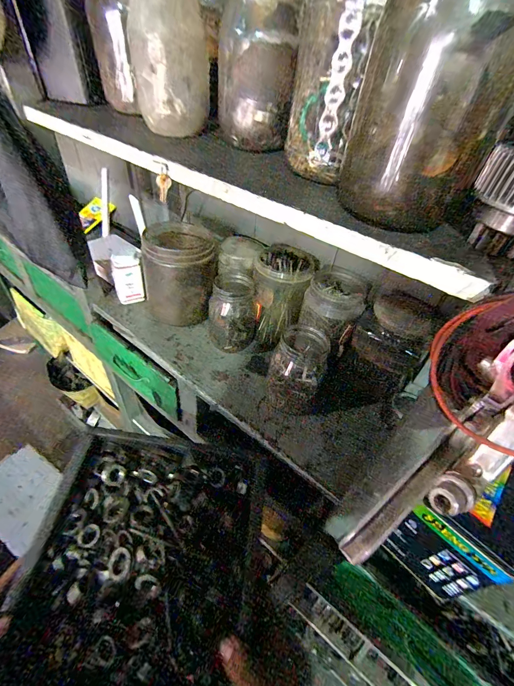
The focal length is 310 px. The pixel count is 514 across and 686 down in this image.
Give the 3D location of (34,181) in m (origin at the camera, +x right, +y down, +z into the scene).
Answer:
(-0.305, -0.221, 0.422)

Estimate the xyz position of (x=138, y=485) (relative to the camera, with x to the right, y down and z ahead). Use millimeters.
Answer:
(-149, 178, 387)

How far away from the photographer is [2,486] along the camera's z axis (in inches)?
39.32

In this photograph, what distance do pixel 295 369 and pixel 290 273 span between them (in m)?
0.172

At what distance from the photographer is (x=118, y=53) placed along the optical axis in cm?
36.1

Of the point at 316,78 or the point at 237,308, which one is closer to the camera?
the point at 316,78

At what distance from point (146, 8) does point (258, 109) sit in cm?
12.5

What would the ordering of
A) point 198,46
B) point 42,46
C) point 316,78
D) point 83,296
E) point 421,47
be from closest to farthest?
point 421,47 < point 316,78 < point 198,46 < point 42,46 < point 83,296

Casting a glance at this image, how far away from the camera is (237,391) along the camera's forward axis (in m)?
0.499

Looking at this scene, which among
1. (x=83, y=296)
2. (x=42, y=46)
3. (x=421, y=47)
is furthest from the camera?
(x=83, y=296)

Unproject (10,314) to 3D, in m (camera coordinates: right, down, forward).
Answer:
(-1.442, -0.165, 1.803)

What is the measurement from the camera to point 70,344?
0.991 m

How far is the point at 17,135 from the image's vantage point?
404 mm

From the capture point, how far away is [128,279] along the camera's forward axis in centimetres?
59.3

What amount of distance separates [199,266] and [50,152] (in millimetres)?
253

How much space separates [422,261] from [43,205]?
496mm

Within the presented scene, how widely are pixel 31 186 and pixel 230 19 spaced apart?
1.089ft

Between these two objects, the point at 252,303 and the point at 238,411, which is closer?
the point at 238,411

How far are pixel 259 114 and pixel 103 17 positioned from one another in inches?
8.54

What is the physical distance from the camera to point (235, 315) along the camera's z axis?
0.511 metres

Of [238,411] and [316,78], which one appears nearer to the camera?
[316,78]

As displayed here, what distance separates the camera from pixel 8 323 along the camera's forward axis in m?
1.798

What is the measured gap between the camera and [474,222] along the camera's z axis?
205 mm
